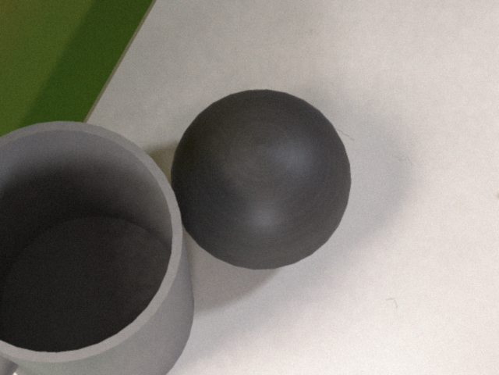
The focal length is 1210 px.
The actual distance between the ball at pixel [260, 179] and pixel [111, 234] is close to 8.4 cm.
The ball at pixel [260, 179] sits 41.4 cm from the camera.
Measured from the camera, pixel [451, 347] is 46.3 cm away.
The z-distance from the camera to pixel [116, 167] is 40.7 cm.
